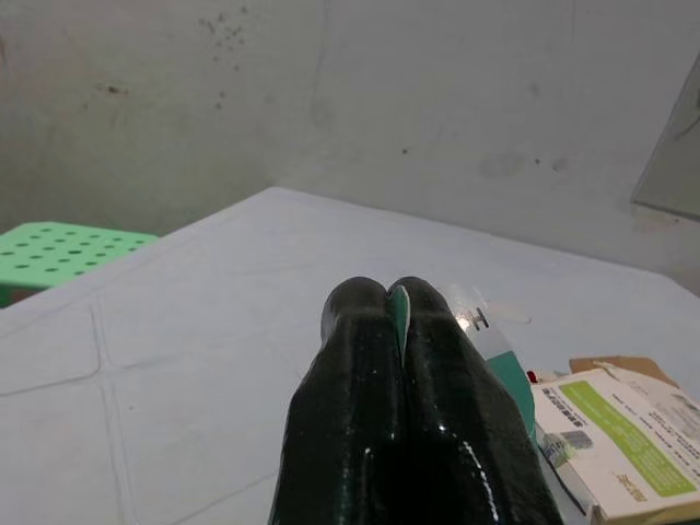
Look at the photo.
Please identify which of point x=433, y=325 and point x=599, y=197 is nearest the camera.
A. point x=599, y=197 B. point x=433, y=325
B. point x=433, y=325
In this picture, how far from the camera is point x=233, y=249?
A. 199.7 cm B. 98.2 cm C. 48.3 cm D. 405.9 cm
C. 48.3 cm
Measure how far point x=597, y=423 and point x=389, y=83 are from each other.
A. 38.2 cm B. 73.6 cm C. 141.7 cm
B. 73.6 cm
